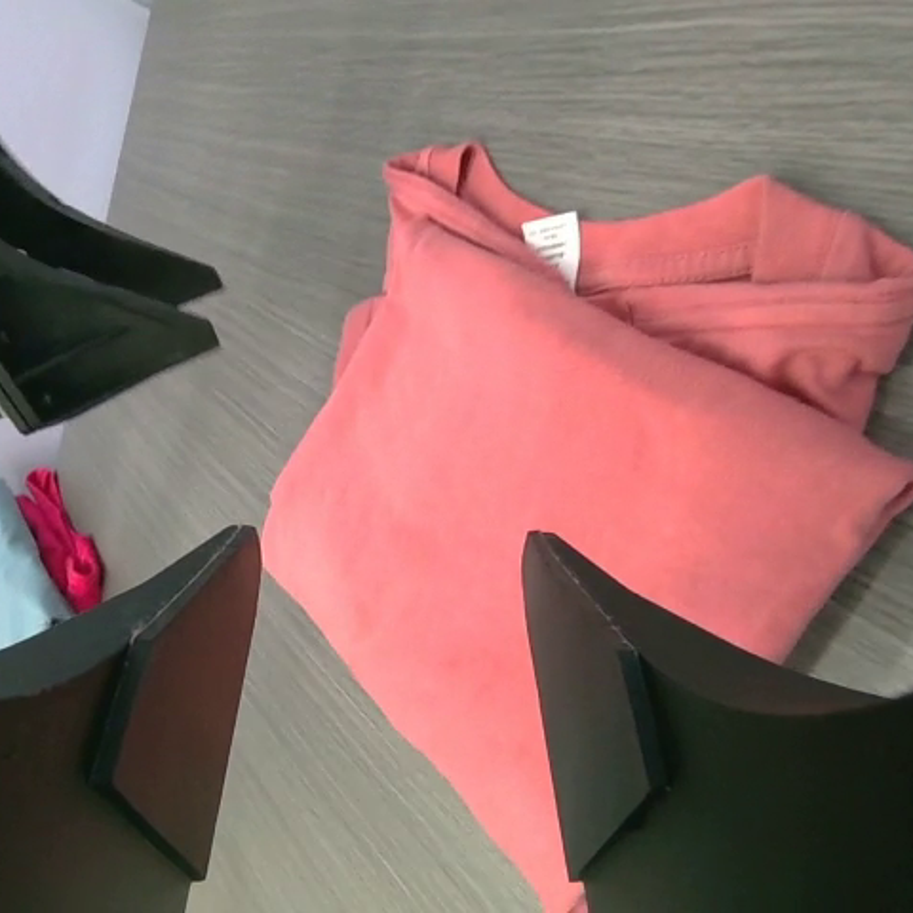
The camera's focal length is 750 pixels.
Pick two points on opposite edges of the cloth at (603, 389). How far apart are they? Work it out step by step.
Real size ≈ 23.0 cm
Edge pixels: (358, 677), (780, 182)
Size in pixels = sqrt((780 - 358)^2 + (677 - 182)^2) = 650 px
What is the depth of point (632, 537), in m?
0.22
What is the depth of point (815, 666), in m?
0.22
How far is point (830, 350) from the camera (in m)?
0.20
